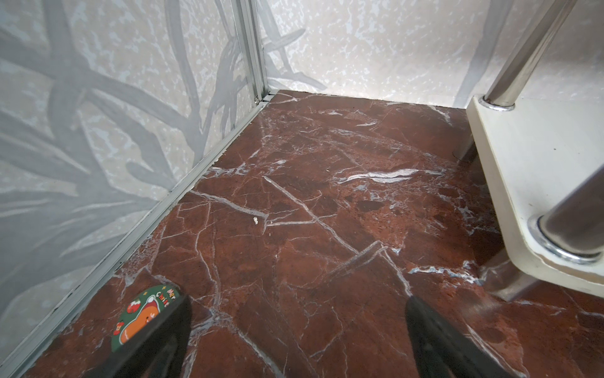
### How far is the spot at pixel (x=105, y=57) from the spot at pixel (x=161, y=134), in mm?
They're about 96mm apart.

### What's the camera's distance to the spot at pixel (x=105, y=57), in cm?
Roughly 22.5cm from the viewpoint.

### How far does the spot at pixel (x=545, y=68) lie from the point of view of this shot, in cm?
It's about 31.3cm away.

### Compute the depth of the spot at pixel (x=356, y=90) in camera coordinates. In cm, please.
About 42.3cm from the camera.

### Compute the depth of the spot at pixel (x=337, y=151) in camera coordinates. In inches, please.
Roughly 11.5in.

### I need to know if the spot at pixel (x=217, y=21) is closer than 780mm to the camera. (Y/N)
Y.

